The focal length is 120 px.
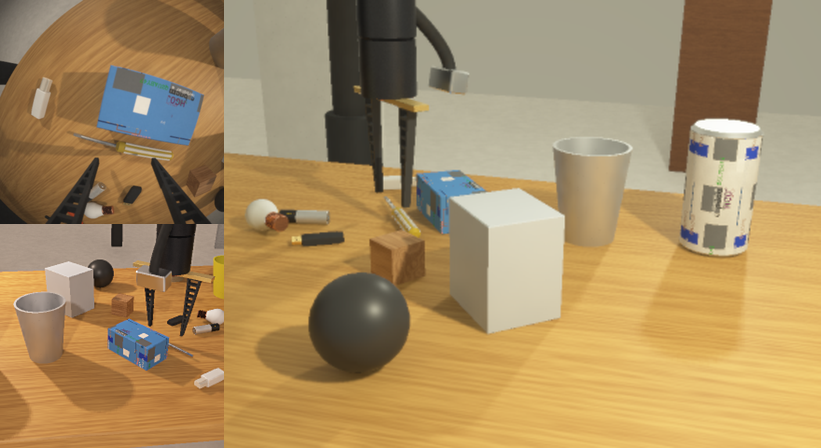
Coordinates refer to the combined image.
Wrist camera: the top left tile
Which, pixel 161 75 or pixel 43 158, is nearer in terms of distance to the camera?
pixel 161 75

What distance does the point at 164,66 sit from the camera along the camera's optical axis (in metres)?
0.12

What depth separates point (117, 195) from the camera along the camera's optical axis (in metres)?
0.15

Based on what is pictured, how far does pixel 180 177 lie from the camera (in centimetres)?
14.2

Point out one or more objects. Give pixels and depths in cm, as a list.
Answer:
- screwdriver (133, 149): 12.4 cm
- battery (97, 191): 13.8 cm
- plug (132, 195): 14.4 cm
- bulb (97, 210): 13.9 cm
- box (149, 106): 8.7 cm
- block (200, 180): 10.9 cm

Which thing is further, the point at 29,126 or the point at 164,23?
the point at 29,126

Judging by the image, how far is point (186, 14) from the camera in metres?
0.10

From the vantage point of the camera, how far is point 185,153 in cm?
13.4

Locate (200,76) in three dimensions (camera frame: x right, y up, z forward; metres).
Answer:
(0.113, 0.047, 0.114)

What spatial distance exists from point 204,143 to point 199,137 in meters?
0.02

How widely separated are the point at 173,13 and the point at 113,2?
0.08 metres

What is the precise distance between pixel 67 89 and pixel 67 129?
49 millimetres

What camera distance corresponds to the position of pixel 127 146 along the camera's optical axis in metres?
0.12

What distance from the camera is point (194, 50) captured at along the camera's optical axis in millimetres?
109

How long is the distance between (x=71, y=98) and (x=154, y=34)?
0.12 m

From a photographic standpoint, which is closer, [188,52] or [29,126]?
[188,52]

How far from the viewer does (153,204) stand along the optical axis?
0.512ft

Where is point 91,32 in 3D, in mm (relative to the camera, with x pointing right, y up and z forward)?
(-27, 95, 116)
